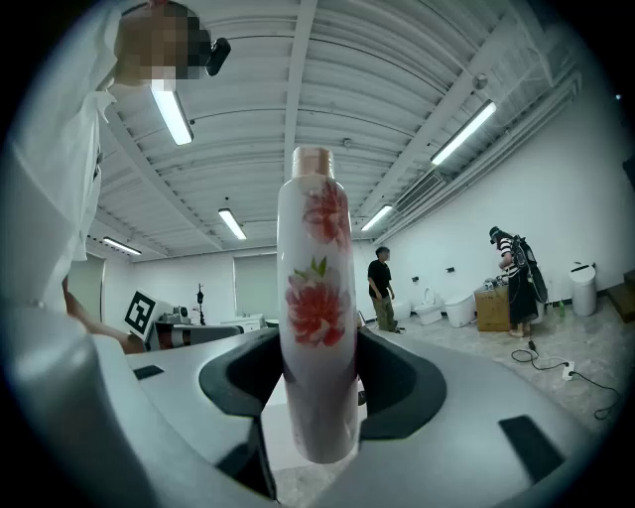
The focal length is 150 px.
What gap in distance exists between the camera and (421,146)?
1.61m

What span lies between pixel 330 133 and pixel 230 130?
1227 mm

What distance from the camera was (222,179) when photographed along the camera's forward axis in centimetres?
193.7

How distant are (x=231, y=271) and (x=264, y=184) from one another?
3004 millimetres

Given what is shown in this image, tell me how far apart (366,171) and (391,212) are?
2.01m

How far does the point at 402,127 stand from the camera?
1.51m

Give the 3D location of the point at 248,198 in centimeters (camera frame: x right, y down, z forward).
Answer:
(-129.1, -100.2, 254.1)

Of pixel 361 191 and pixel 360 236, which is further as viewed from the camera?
pixel 360 236

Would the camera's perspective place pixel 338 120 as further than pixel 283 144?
No

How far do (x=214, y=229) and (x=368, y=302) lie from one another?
195.21 inches

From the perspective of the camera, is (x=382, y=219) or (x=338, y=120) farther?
(x=382, y=219)

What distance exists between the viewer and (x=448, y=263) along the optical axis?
285.1 centimetres

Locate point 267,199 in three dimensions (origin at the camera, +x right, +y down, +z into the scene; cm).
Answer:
(-97.6, -102.0, 270.5)

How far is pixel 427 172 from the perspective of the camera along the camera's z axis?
6.842 feet

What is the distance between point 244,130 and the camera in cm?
135.4

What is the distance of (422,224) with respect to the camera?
11.636 ft

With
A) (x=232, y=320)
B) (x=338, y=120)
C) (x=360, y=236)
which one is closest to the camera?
(x=338, y=120)

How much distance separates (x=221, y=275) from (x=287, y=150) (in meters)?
3.98

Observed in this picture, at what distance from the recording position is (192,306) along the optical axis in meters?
3.52

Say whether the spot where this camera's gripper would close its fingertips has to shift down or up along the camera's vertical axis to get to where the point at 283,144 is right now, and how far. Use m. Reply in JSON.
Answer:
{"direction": "up", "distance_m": 1.464}

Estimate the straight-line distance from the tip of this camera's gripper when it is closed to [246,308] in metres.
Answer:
4.59

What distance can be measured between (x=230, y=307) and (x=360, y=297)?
398.6 centimetres

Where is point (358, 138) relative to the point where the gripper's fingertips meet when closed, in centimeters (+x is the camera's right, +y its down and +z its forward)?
(55.7, -161.1, 160.0)

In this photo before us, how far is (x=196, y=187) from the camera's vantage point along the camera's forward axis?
1896 millimetres

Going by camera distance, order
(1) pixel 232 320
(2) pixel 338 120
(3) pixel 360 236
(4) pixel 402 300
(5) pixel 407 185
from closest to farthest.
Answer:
(2) pixel 338 120
(5) pixel 407 185
(1) pixel 232 320
(4) pixel 402 300
(3) pixel 360 236

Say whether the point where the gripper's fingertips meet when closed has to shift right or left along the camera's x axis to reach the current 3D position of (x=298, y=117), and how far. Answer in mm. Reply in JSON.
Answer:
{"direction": "left", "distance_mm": 223}

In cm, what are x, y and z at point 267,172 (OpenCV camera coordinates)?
(-77.5, -123.5, 205.9)
